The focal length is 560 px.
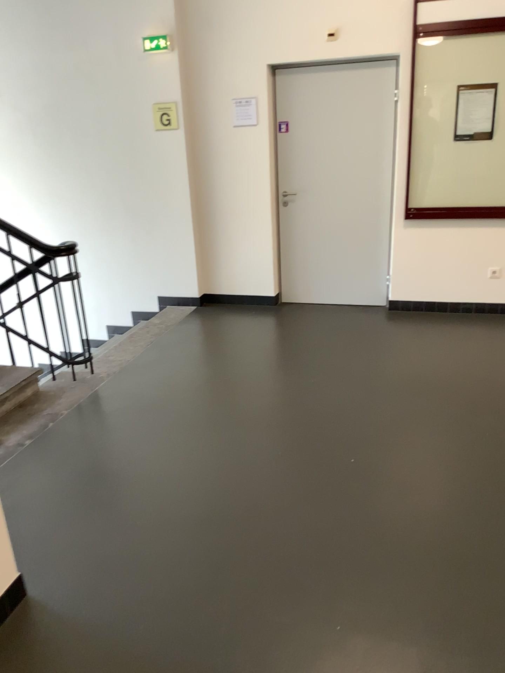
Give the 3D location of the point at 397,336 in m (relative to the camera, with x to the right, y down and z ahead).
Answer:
(1.12, 0.06, 4.26)

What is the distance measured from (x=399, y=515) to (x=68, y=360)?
7.85 ft

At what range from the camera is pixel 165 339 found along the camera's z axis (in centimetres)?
448

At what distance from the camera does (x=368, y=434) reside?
2.96 m

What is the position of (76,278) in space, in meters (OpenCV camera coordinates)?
(-1.18, -0.34, 3.76)

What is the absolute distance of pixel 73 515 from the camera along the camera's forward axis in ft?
7.93

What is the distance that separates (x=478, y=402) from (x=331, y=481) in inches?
45.9

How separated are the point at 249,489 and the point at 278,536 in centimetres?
34

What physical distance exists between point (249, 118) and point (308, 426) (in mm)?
2834

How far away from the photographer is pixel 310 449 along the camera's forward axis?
9.34ft

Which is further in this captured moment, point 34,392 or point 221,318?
point 221,318

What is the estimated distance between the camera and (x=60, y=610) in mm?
1943

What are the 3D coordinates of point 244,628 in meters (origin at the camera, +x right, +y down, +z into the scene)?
(-0.02, 0.98, 1.83)

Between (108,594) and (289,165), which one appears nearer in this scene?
(108,594)

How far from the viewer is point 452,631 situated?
179 cm

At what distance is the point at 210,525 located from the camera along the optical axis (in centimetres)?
232

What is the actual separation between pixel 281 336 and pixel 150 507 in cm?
219

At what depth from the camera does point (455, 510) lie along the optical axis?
2336 mm

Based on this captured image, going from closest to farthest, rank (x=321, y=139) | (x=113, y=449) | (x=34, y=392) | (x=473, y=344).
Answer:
1. (x=113, y=449)
2. (x=34, y=392)
3. (x=473, y=344)
4. (x=321, y=139)

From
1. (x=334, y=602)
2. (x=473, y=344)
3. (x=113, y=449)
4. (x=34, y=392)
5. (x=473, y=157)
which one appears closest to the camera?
(x=334, y=602)

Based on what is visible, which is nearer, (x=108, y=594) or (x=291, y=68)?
(x=108, y=594)

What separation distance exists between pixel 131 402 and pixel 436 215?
9.38 feet

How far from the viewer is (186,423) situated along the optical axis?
10.4ft
